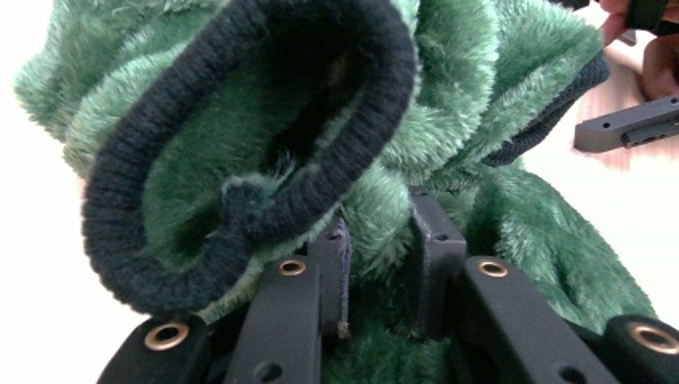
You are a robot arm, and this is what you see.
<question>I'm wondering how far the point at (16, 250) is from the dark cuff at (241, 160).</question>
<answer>About 8.2 cm.</answer>
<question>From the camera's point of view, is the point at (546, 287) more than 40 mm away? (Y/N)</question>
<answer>Y.</answer>
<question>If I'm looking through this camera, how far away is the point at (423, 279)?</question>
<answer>About 7.5 cm.</answer>
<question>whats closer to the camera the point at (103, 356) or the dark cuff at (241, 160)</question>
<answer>The dark cuff at (241, 160).</answer>
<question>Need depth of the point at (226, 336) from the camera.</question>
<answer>About 6.5 cm.</answer>
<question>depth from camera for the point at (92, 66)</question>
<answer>About 6.7 cm.</answer>
